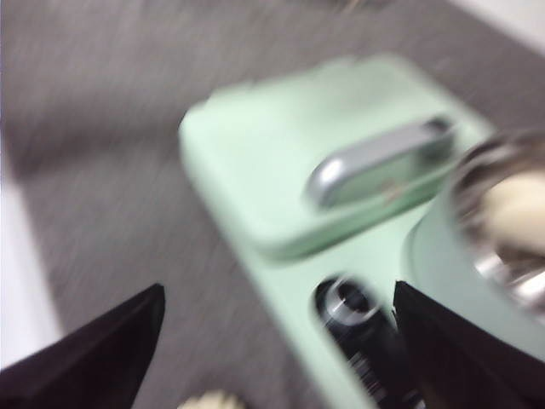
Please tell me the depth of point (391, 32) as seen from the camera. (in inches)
23.9 in
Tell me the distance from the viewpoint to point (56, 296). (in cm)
31.5 cm
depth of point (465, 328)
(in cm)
9.0 cm
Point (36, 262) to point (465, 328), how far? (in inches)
13.8 in
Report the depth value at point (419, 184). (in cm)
31.2 cm
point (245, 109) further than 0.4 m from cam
Nope
